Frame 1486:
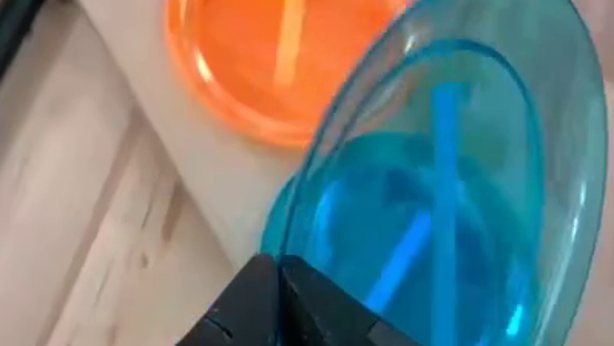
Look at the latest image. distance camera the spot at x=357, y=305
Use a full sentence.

The photo places the spot at x=357, y=305 at a depth of 3.1 in.

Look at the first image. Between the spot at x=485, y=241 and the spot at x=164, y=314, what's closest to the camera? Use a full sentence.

Looking at the spot at x=485, y=241 and the spot at x=164, y=314, what sits nearer the lens is the spot at x=485, y=241.

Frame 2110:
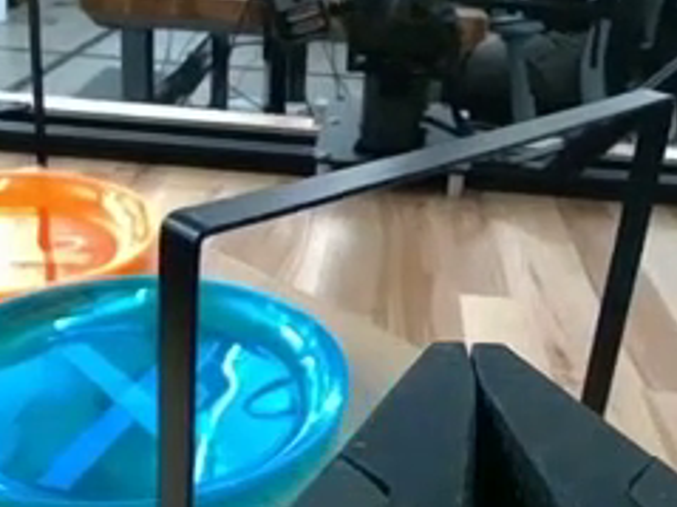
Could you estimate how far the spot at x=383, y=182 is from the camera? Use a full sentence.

The spot at x=383, y=182 appears at a camera distance of 8.5 in.

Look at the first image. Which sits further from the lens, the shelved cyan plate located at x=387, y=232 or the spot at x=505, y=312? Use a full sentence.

Looking at the spot at x=505, y=312 and the shelved cyan plate located at x=387, y=232, the one further back is the spot at x=505, y=312.

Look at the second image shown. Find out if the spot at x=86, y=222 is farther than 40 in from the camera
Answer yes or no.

No.

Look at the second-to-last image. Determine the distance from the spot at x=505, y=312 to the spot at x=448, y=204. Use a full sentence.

Measured point to point, the spot at x=505, y=312 and the spot at x=448, y=204 are 1.9 in apart.

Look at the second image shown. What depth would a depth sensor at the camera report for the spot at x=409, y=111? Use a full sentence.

From the lens, the spot at x=409, y=111 is about 28.9 in away.

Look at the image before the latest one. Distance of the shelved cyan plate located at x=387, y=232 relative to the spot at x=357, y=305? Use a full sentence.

Taking depth into account, the spot at x=357, y=305 and the shelved cyan plate located at x=387, y=232 are 3.0 in apart.

